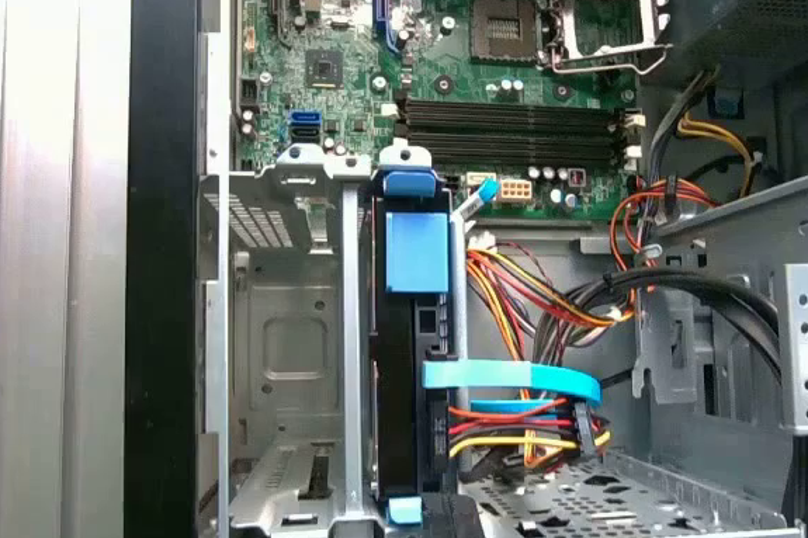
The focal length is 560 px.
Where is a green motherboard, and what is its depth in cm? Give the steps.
Position in the image: (319, 54)
Edges: (240, 91), (635, 91)
Size in the image = 635 - 240 = 395 px
Real size ≈ 24.5 cm
Depth = focal length × real size / size in the image = 560 × 24.5 / 395 = 34.7 cm
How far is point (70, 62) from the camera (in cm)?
32.9
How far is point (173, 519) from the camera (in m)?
0.15
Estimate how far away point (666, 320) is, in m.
0.30
